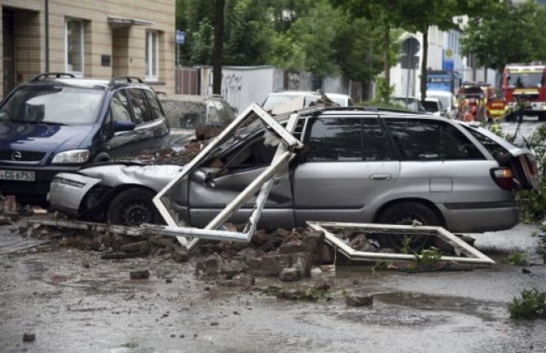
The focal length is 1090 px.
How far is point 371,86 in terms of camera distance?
58250 mm

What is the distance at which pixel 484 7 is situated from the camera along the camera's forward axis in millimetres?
36375

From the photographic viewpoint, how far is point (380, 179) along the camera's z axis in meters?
11.1

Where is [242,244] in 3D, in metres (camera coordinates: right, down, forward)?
(-0.30, 0.68, 10.81)

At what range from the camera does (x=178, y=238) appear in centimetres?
1066

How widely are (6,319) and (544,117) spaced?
52742 mm

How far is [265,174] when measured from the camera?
405 inches

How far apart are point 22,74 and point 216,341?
1987cm

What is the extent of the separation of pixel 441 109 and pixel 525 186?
31093 mm

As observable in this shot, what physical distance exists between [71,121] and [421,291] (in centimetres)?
691

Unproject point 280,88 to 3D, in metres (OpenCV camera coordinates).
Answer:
(0.29, -3.32, 41.16)

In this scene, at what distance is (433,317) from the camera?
324 inches

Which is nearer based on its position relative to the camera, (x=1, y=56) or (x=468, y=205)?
(x=468, y=205)

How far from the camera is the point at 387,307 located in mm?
8625

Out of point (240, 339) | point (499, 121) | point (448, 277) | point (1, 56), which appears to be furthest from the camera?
point (1, 56)

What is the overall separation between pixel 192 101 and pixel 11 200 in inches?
284

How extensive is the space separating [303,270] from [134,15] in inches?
926

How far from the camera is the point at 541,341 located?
7.48 metres

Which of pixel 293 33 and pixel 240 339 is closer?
pixel 240 339

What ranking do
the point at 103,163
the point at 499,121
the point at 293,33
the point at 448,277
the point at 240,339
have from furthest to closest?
the point at 293,33 > the point at 499,121 > the point at 103,163 > the point at 448,277 > the point at 240,339

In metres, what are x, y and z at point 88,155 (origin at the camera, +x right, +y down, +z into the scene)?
(-2.36, -0.27, 13.92)

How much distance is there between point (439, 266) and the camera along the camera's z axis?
33.9ft

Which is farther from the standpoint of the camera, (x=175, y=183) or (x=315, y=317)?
(x=175, y=183)
